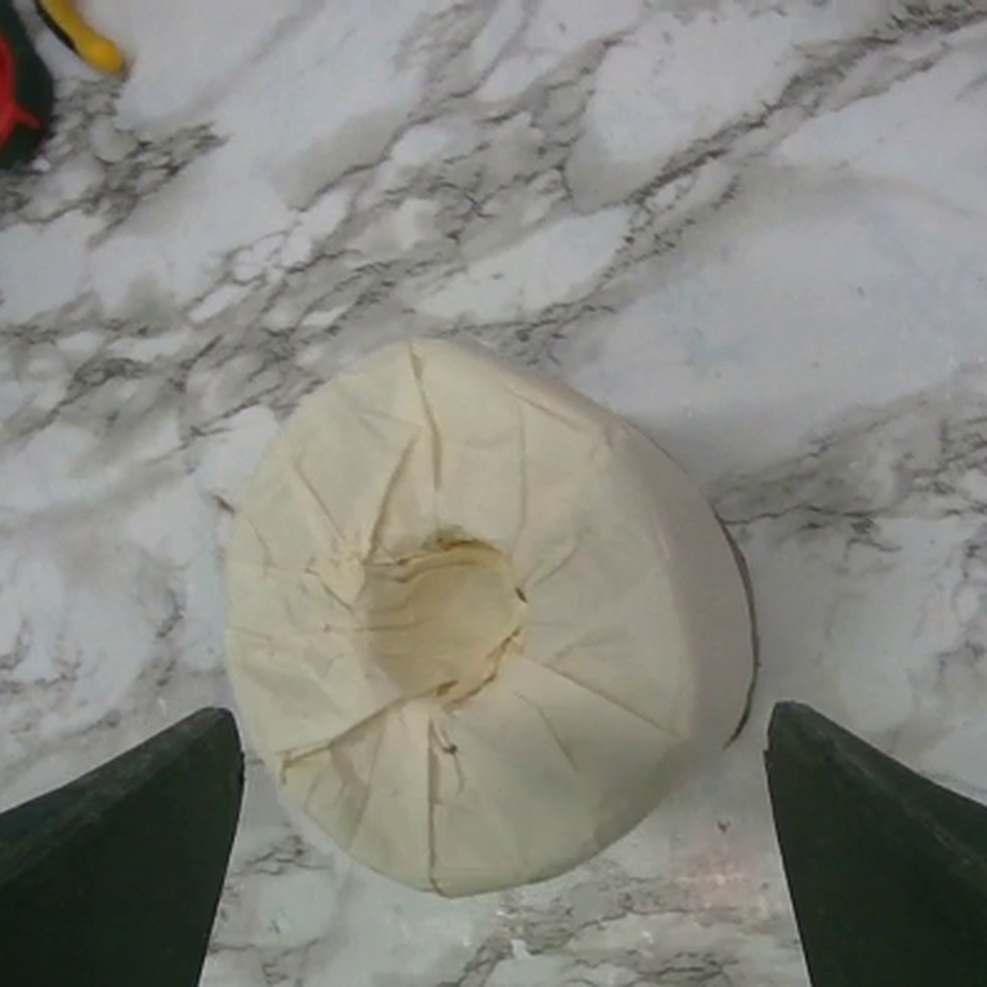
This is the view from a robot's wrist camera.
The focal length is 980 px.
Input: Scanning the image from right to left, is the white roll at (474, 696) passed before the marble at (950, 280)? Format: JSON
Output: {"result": "no"}
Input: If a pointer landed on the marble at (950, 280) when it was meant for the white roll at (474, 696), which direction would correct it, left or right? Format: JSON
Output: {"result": "left"}
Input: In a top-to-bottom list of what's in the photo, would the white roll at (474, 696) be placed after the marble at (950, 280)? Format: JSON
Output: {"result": "yes"}
